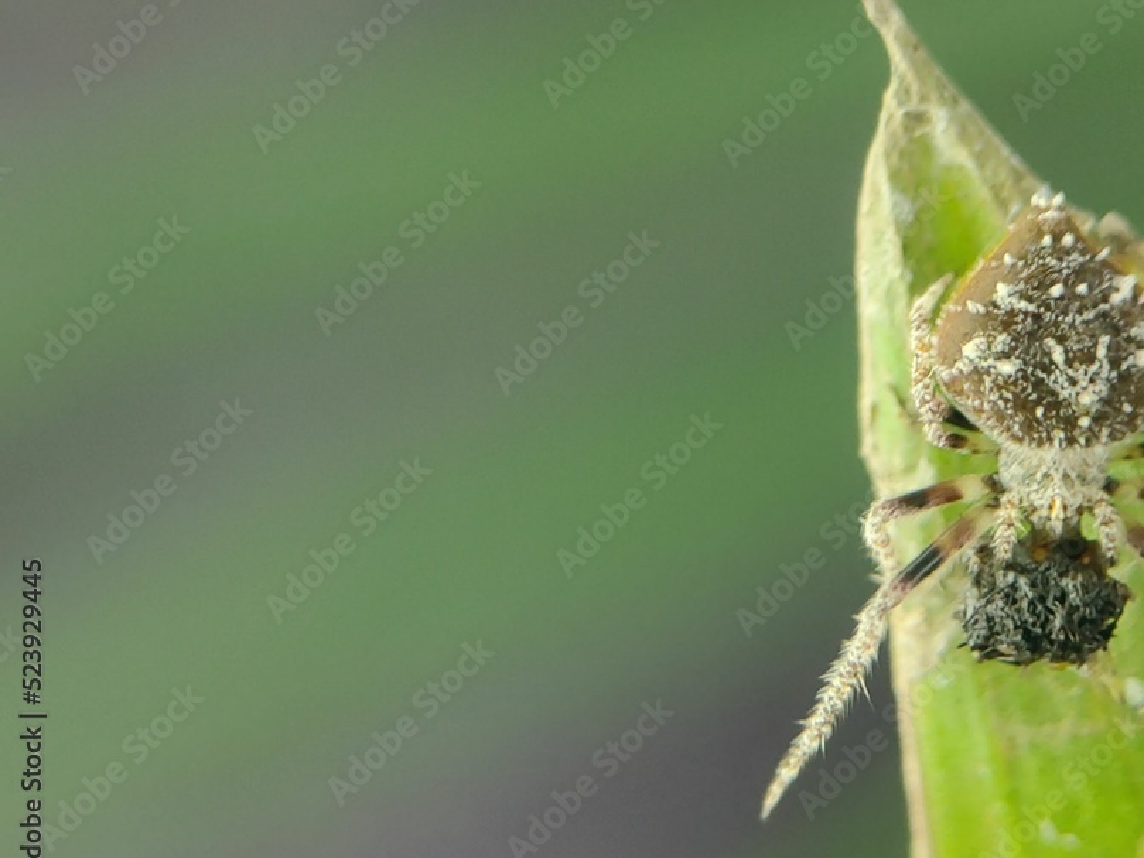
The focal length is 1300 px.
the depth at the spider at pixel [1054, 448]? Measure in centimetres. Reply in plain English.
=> About 3.7 cm from the camera.
